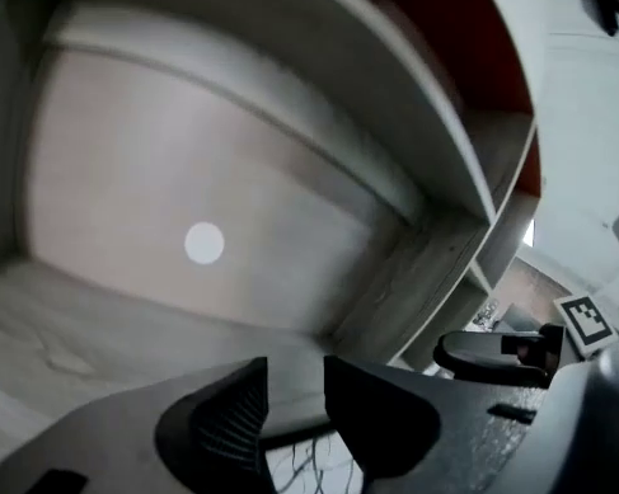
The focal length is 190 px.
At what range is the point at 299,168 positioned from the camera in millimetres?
232

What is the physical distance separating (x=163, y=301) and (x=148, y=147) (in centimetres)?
20.7

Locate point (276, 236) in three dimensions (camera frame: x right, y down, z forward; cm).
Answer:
(-4.5, -1.4, 26.0)

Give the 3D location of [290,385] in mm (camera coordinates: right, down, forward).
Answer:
(-24, 196, 230)

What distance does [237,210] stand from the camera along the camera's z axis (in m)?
0.226

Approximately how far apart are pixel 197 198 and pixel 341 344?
36.0 centimetres

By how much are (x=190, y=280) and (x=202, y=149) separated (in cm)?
17.1

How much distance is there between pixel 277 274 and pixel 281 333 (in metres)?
0.120

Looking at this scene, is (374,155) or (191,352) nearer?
(191,352)

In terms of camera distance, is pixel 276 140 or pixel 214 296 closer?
pixel 276 140

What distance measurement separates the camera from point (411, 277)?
29.9 cm

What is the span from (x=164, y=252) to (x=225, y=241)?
83 millimetres

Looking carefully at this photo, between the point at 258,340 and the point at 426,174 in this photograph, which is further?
the point at 258,340

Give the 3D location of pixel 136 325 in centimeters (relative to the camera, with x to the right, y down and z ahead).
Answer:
(-21.6, 9.5, 17.4)

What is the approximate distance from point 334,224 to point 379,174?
96mm

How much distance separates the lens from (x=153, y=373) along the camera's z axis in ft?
0.462

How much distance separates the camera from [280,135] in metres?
0.207

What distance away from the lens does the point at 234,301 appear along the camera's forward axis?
0.273 m

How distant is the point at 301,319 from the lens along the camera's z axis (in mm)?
338

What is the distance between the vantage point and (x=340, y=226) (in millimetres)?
290

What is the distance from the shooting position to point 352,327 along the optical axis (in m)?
0.357
